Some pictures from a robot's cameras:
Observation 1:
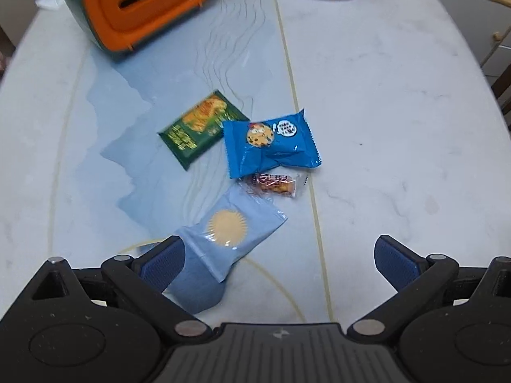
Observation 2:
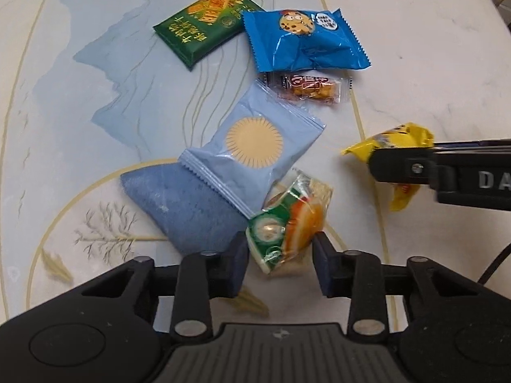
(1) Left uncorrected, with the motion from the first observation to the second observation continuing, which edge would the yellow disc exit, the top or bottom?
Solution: top
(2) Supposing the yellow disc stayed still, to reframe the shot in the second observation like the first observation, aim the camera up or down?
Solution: up
